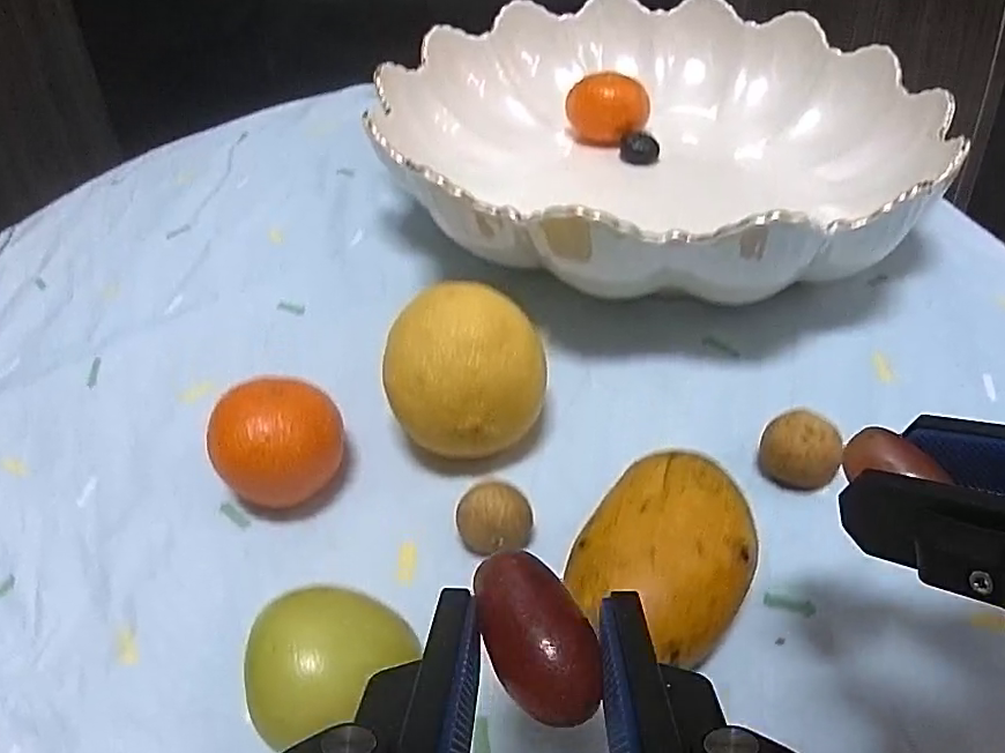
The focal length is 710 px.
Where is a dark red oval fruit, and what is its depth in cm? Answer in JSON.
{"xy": [536, 634], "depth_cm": 11.3}
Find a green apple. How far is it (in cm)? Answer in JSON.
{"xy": [318, 645], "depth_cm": 15.2}
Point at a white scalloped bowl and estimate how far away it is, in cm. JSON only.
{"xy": [799, 165], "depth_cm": 35.2}
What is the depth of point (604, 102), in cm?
35.2
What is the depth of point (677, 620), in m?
0.17
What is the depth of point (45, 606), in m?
0.20
